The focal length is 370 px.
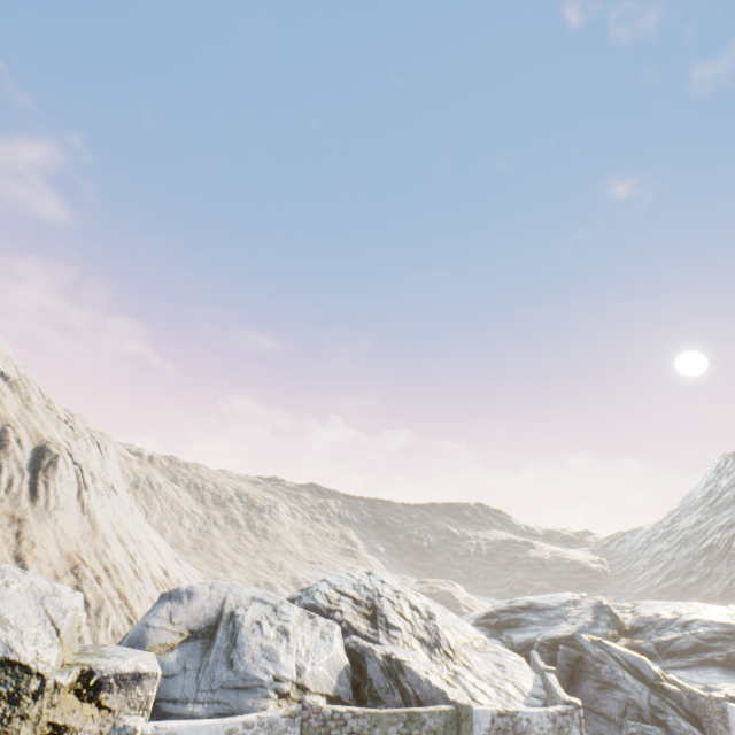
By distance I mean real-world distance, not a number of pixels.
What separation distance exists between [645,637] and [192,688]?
1409 inches

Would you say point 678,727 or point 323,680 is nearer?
point 323,680

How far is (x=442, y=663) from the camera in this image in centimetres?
2119

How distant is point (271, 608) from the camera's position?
62.4 ft

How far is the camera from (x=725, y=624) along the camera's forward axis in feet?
97.2

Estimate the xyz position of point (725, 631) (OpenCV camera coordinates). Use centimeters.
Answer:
(2824, 2081, 2902)

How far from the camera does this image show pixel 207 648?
51.0 ft

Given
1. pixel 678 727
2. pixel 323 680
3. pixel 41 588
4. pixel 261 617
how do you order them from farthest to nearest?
pixel 678 727, pixel 261 617, pixel 323 680, pixel 41 588

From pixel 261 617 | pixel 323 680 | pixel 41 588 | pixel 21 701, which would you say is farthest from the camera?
pixel 261 617

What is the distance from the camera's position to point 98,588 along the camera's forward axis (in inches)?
1056

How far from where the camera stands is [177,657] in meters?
14.7

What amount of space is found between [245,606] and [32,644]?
9.43 m

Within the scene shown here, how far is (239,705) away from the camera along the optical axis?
13.1 meters

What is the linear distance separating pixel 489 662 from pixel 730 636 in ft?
68.7

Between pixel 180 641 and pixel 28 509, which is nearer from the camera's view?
pixel 180 641

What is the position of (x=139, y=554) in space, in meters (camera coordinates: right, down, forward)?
(-22.53, 18.44, 36.31)

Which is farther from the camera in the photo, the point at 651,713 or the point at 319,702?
the point at 651,713

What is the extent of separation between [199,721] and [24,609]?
6402mm

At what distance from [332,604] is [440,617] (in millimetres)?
8585

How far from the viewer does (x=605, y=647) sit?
82.0 ft

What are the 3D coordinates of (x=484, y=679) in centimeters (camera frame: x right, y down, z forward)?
(670, 1791, 2111)

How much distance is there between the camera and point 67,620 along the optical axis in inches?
471

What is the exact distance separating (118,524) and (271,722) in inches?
1320
